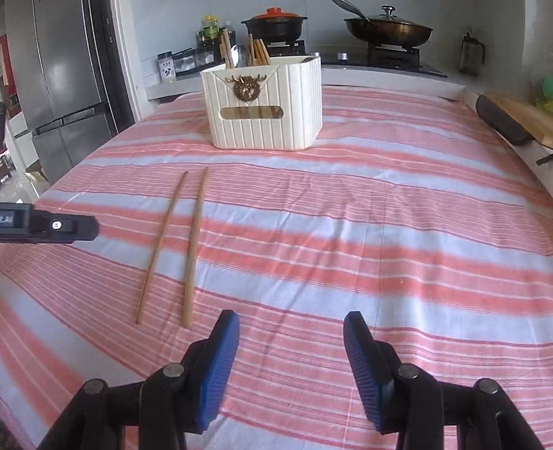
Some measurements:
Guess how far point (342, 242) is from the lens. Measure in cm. 23.5
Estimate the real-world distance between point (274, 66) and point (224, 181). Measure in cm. 15.8
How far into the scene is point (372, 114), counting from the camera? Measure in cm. 48.9
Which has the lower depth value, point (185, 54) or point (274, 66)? point (274, 66)
